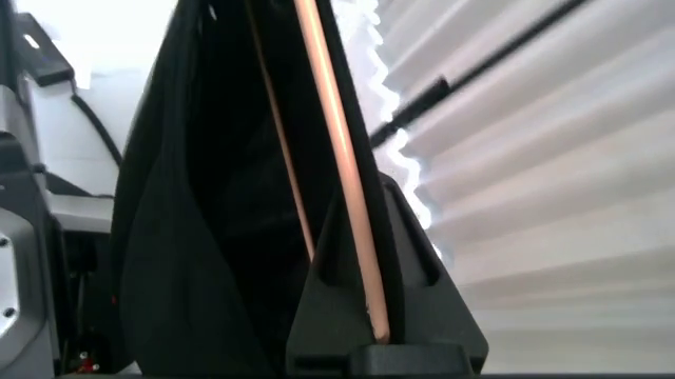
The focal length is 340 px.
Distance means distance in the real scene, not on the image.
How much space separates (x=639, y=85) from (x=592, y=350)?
2.571 feet

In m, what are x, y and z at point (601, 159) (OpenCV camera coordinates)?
(0.782, -0.080, 1.002)

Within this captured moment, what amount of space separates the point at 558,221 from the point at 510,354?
53.6 cm

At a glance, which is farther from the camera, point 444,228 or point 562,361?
point 444,228

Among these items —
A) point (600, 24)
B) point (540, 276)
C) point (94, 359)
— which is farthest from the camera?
point (540, 276)

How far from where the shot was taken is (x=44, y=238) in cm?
32.3

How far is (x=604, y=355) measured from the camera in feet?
3.301

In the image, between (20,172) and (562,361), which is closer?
(20,172)

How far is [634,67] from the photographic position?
926 millimetres

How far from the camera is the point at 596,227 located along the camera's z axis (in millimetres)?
1021

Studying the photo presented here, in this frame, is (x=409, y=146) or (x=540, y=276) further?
(x=409, y=146)

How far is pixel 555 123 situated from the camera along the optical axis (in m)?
1.115

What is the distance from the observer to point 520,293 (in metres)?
1.254

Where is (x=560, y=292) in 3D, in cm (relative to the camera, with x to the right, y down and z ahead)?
(74.1, 35.0, 112.3)

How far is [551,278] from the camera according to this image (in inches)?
45.28

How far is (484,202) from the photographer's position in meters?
1.366

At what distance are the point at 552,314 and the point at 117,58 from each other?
1.667 metres

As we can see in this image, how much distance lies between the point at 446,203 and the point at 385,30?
95.1 cm

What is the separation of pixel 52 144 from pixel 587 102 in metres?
1.546

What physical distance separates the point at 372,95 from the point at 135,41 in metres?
0.991

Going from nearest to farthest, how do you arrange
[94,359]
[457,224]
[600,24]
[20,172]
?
[20,172] → [94,359] → [600,24] → [457,224]

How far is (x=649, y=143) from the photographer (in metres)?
0.904

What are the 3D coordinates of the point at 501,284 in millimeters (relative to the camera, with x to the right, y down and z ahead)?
(639, 380, 1319)
